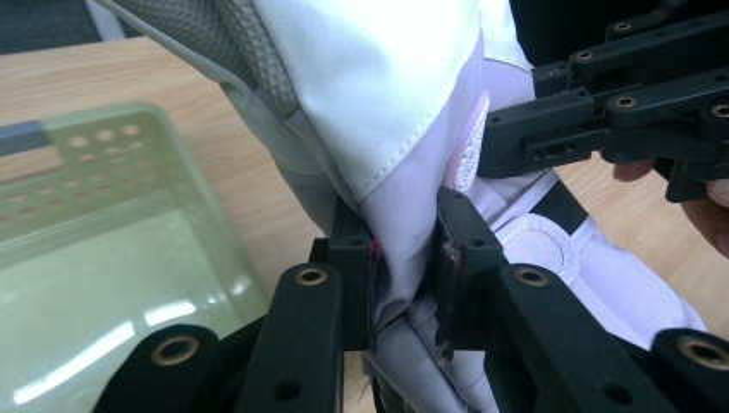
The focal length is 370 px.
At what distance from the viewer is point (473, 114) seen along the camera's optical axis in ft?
0.321

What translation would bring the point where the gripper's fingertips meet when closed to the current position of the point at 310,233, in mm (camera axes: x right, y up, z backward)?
(-56, -15, -204)

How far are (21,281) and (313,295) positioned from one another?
280 millimetres

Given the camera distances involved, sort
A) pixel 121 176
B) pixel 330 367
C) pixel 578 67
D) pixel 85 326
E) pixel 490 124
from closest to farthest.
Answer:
pixel 330 367 → pixel 490 124 → pixel 578 67 → pixel 85 326 → pixel 121 176

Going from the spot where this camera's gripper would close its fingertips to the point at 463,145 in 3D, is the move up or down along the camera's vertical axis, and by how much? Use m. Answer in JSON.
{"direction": "up", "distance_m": 0.023}

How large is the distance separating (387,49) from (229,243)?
0.169 metres

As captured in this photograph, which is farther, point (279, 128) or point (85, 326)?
point (85, 326)

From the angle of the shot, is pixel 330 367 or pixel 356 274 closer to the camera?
pixel 330 367

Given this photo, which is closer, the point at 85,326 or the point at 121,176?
the point at 85,326

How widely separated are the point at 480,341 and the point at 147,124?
10.09 inches

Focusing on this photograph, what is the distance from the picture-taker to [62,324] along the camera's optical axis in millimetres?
236

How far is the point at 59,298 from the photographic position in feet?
0.796

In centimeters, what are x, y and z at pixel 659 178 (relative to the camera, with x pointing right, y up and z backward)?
(38.1, 3.7, -47.9)

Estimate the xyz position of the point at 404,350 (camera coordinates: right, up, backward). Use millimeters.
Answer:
(10, -36, -94)

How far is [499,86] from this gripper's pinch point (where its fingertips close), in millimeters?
63

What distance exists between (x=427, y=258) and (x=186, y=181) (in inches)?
8.17

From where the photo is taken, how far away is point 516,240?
104mm

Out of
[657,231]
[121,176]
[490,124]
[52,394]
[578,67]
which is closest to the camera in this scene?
[490,124]

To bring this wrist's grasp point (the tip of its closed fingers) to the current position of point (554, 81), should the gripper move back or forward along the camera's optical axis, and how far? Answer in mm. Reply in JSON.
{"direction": "forward", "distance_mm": 21}

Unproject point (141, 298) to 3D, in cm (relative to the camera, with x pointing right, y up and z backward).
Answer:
(-15.3, -6.3, -25.5)

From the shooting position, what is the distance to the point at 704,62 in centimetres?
13.0

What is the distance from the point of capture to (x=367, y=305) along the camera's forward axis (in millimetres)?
82

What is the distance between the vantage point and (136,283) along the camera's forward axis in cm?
26.0

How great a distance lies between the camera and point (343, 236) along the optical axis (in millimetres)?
82

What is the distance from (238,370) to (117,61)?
423 mm

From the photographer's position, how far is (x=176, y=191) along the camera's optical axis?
30.0cm

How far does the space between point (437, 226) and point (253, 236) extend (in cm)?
24.0
